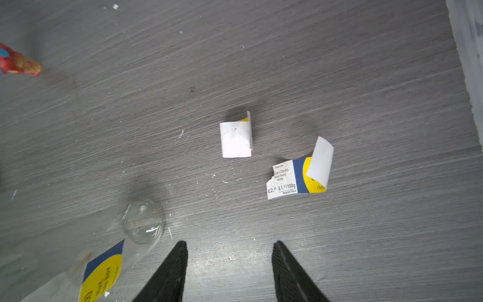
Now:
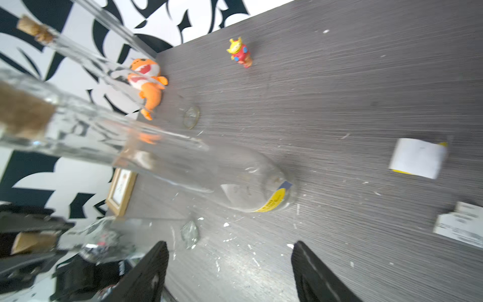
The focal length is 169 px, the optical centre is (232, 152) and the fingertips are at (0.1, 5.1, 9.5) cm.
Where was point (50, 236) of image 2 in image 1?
out of view
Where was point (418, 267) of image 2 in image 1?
[270, 230]
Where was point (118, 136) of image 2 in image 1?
out of view
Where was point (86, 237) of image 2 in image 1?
out of view
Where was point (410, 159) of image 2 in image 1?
[231, 142]
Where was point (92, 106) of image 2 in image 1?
out of view
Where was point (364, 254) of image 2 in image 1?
[235, 244]
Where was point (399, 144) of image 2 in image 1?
[221, 129]
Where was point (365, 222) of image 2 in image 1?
[226, 213]
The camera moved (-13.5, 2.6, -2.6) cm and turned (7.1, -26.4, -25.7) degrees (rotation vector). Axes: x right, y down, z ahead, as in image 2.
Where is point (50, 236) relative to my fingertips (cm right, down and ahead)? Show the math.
Match in image 1: out of view, so can't triangulate
Estimated depth ≈ 21.1 cm
Right of the camera ≈ -22.8 cm
Down from the camera ≈ 9.9 cm
Offset = (right, down, depth) − fingertips = (-22.8, 9.9, 21.1) − (0.1, 5.1, 9.5) = (-22.9, 4.8, 11.6) cm
Between the fingers? no
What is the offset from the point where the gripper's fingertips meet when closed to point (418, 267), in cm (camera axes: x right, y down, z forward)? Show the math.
Match in image 1: (270, 230)
Lens distortion: small
Without the rotation = (270, 230) rotated by (-7.1, 26.4, 25.7) degrees = (314, 307)
Parallax in x = 314 − 418 = -104 px
Pixels from centre = 314 − 232 = 82 px
Depth = (focal length × move right − pixels from centre × move ahead) / parallax = (169 × (-13.5) − 82 × (-2.6)) / (-104) = (-2281.5 − (-213.2)) / (-104) = -2068.3 / (-104) = 19.9 cm
Right of the camera ≈ 22.0 cm
Down from the camera ≈ 12.6 cm
Offset = (right, down, depth) − fingertips = (22.0, 12.6, 19.9) − (0.1, 5.1, 9.5) = (21.9, 7.5, 10.4) cm
Between the fingers? no
